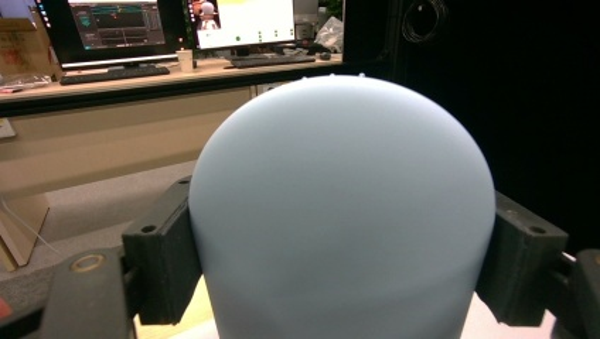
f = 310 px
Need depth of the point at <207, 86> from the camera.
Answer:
approx. 1.019 m
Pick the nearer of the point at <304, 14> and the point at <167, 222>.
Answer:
the point at <167, 222>
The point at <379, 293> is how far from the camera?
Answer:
approx. 0.068 m
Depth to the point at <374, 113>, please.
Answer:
approx. 0.069 m
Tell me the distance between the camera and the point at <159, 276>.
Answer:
approx. 0.069 m
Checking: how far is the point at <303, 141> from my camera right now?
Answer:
approx. 0.068 m
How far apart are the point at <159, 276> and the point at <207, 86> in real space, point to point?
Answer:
approx. 1.032 m
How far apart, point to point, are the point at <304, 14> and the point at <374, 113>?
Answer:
approx. 5.691 m
